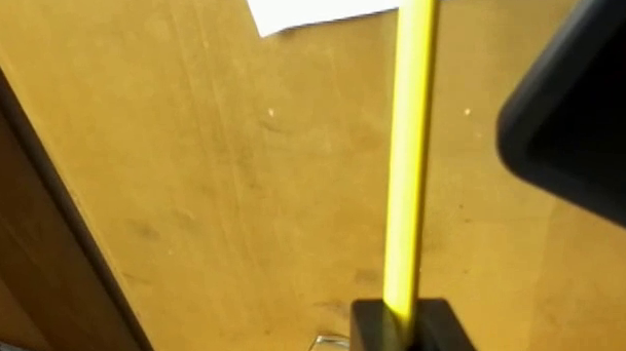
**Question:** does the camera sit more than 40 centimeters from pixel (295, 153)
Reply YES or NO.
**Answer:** NO

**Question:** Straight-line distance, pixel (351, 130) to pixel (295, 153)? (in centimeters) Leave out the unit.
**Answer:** 2.2

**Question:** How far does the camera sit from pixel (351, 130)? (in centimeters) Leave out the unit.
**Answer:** 23.3

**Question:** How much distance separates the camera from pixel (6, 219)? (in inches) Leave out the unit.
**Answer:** 55.8

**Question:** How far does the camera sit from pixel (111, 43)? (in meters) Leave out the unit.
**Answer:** 0.232

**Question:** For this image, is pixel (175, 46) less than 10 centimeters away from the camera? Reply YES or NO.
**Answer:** NO

